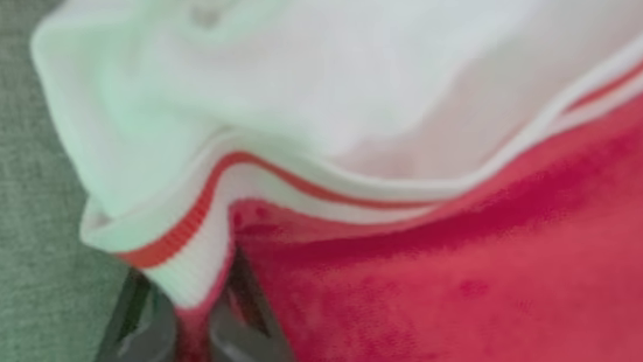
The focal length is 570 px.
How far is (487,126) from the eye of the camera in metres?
0.097

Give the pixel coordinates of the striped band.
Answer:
[175, 227]

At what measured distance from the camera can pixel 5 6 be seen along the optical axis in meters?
0.071

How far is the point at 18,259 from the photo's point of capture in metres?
0.081

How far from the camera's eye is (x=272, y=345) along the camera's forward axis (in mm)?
78
